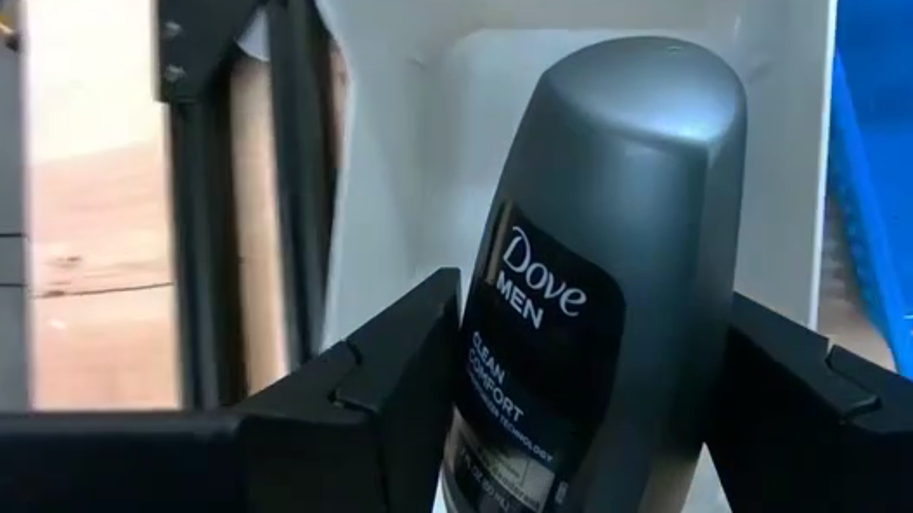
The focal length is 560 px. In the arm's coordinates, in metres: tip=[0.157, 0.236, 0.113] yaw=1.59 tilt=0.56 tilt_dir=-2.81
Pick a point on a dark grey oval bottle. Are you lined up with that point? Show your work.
Dark grey oval bottle: pixel (610, 272)
Where the gripper would land: (568, 305)
Gap right in the image: about 0.010 m
Gap up in the image: about 0.003 m
Image right, in the arm's axes = (cos(yaw), sin(yaw)) = (cos(1.59), sin(1.59)) = (-0.019, 1.000)
Image up, in the arm's axes = (-sin(yaw), cos(yaw)) = (-1.000, -0.019)
Move = gap right * image right + gap up * image up = 0.010 * (-0.019, 1.000) + 0.003 * (-1.000, -0.019) = (-0.003, 0.010) m
Goal = tip + move = (0.157, 0.236) + (-0.003, 0.010) = (0.154, 0.246) m
Length of the move = sqrt((-0.003)^2 + 0.010^2) = 0.010 m
Lined up (within 0.02 m)? 0.010 < 0.02, so yes
